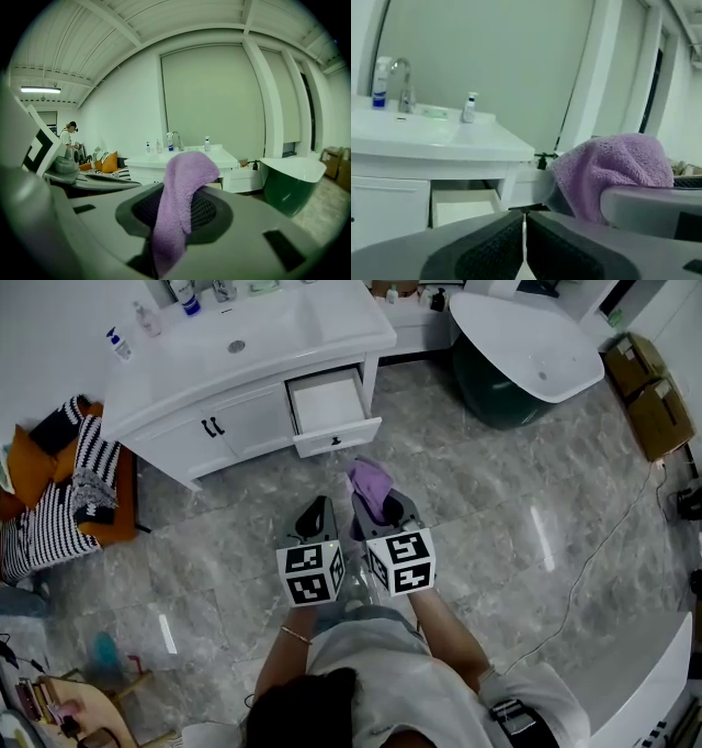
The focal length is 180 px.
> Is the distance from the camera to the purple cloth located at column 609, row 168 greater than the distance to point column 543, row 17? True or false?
false
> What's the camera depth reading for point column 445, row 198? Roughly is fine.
It's about 25 inches away.
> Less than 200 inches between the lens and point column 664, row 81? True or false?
true
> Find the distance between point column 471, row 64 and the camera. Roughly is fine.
The depth is 42 inches.
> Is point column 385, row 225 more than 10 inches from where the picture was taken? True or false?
true
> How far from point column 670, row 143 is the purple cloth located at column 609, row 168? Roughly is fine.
approx 157 inches
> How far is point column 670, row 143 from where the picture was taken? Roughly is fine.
About 118 inches from the camera.
